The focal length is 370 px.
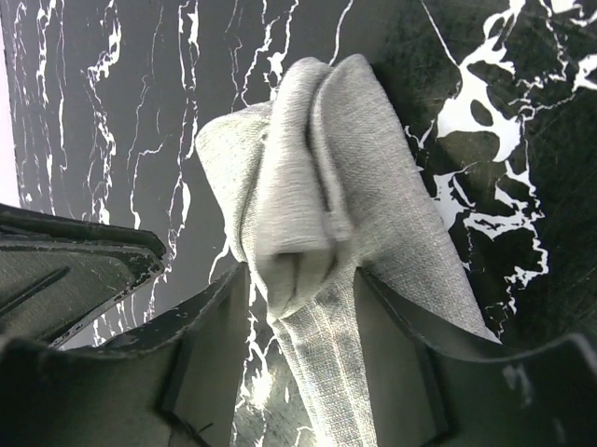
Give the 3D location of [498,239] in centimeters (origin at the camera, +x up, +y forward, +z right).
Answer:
(-0.4, 12.4, 6.7)

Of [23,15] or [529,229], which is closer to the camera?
[529,229]

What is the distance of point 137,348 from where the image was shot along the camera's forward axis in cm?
6.8

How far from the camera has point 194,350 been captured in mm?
76

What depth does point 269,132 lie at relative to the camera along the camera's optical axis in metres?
0.127

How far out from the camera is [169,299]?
0.274 m

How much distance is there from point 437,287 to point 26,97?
0.454m

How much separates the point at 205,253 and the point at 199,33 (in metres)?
0.127

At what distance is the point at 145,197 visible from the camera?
26.6 centimetres

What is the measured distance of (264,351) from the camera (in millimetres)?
215

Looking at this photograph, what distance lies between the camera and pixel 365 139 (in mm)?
126

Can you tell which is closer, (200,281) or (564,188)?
(564,188)

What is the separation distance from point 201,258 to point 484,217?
0.172m

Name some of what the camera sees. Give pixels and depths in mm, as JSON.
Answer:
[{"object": "bunched napkin", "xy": [317, 168], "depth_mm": 123}]

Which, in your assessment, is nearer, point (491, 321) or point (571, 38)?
point (571, 38)

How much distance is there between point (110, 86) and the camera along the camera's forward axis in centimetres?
26.7

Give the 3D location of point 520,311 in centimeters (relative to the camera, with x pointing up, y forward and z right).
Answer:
(-2.9, 12.4, 7.4)

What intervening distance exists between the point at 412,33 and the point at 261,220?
0.279 ft
